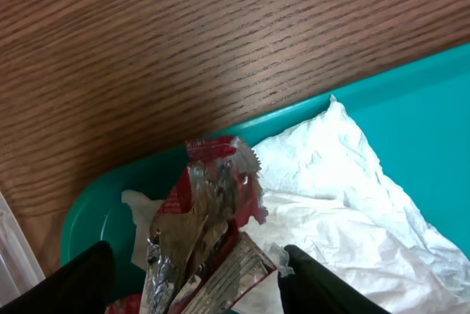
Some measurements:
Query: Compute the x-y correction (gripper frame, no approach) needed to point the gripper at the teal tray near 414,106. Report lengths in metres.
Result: To center the teal tray near 414,106 on the tool axis, the gripper moves 0.103 m right and 0.033 m up.
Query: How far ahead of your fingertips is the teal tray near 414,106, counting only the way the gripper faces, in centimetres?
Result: Moving straight along its axis, the tool tip reaches the level of the teal tray near 414,106 after 6.1 cm.
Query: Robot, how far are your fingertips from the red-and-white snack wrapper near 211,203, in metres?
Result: The gap between the jaw tips and the red-and-white snack wrapper near 211,203 is about 0.020 m.
